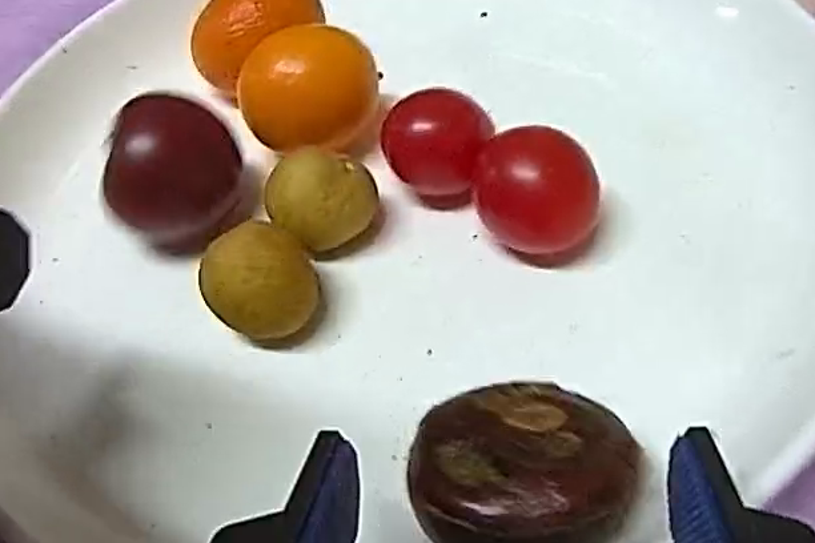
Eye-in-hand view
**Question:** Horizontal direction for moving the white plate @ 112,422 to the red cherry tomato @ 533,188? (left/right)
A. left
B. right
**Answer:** B.

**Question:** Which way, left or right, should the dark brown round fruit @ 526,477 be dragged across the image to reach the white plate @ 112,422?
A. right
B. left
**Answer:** B.

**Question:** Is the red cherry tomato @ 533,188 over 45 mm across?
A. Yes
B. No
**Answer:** B.

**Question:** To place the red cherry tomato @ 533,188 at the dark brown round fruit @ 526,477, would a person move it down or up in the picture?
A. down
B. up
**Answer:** A.

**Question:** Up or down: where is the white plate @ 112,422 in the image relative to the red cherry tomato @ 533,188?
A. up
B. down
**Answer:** B.

